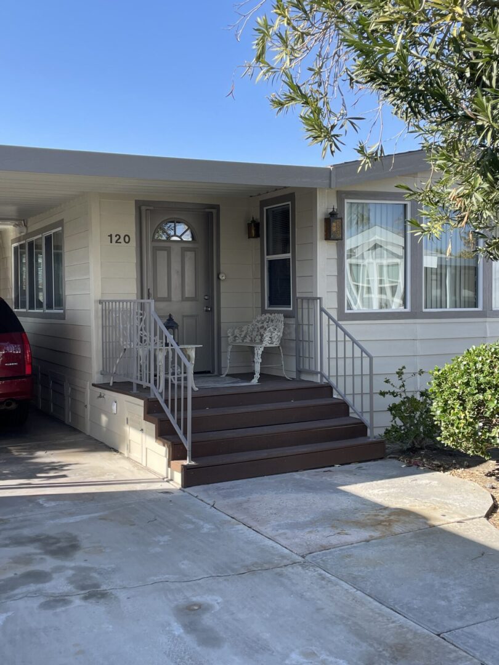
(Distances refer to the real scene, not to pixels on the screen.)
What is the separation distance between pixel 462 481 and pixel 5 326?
4931mm

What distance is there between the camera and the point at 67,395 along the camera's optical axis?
8.93 meters

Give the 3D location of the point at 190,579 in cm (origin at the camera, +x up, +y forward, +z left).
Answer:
(-141, 409, 34)

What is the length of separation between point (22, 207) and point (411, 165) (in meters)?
4.92

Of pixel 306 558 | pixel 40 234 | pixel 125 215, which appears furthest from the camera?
pixel 40 234

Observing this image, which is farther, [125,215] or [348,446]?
[125,215]

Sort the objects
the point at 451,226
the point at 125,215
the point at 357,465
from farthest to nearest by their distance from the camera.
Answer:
the point at 125,215 → the point at 357,465 → the point at 451,226

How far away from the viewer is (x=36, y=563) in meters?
4.30

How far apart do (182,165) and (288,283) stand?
2.10m

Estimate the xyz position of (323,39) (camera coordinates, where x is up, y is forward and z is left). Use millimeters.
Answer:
(2394, 5820, -606)

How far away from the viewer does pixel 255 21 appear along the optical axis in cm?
522

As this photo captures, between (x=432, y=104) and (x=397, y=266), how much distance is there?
148 inches

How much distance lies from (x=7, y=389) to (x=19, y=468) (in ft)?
3.98

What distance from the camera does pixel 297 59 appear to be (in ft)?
18.6

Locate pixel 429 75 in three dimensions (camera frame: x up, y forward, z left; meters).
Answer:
(1.62, 4.49, -1.13)

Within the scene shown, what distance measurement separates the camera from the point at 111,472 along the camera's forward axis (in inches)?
257

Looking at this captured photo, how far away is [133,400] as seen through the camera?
6.91 m

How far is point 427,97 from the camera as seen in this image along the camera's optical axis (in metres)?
4.53

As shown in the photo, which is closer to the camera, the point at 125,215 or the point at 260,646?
the point at 260,646

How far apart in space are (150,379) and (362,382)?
7.22 ft

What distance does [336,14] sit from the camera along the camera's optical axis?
4859 millimetres

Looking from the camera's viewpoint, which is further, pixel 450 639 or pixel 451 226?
pixel 451 226

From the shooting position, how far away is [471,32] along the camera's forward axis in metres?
4.39
